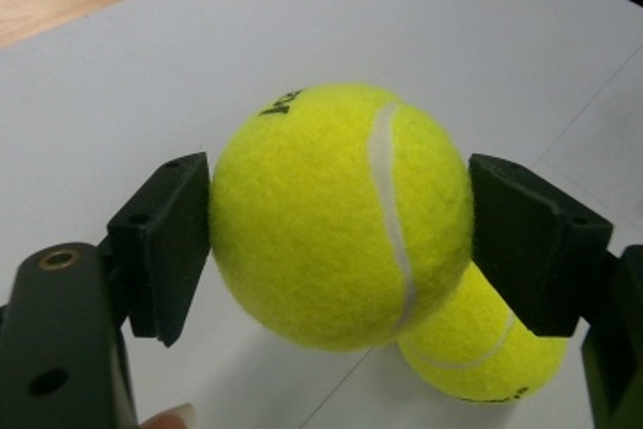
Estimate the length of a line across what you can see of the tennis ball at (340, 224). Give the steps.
Real size ≈ 5.3 cm
Endpoints: (340, 84), (340, 349)
Apparent size = 349 − 84 = 265 px
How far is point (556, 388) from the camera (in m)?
0.185
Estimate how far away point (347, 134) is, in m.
0.067
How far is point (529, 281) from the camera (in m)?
0.081
